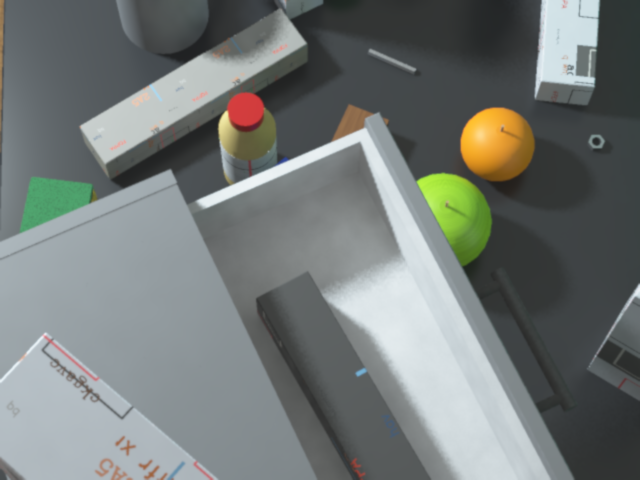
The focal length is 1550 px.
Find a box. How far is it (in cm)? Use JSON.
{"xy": [194, 93], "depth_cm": 138.3}
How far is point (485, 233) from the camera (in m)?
1.32
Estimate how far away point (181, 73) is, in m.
1.39
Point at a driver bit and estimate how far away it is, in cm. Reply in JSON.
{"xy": [392, 61], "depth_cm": 143.0}
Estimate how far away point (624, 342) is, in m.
1.23
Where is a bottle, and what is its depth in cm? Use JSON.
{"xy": [247, 138], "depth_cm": 129.5}
